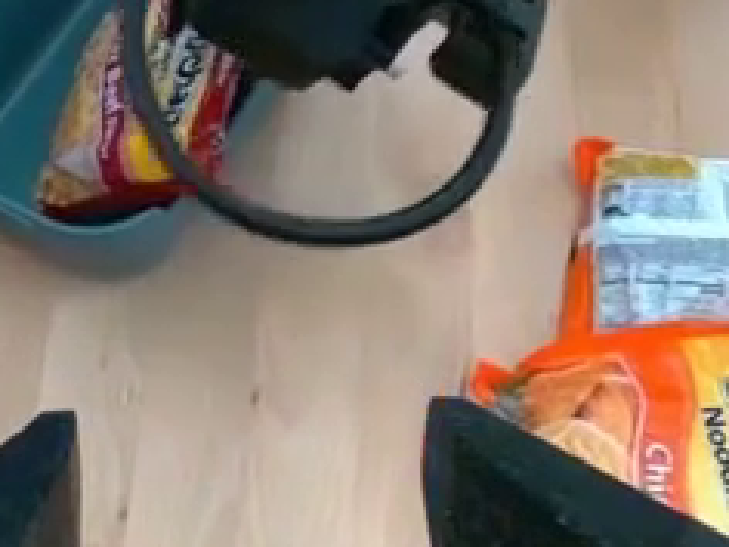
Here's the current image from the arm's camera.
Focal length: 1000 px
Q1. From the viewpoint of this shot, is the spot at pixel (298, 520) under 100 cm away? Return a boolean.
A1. True

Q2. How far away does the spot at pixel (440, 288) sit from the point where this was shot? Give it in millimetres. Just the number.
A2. 466

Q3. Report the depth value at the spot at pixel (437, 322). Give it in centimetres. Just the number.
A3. 46

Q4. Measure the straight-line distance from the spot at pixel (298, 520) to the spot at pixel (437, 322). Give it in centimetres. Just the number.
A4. 11

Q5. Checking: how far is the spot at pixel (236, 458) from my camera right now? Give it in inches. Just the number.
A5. 17

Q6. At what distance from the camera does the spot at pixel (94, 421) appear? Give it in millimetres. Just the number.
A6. 425

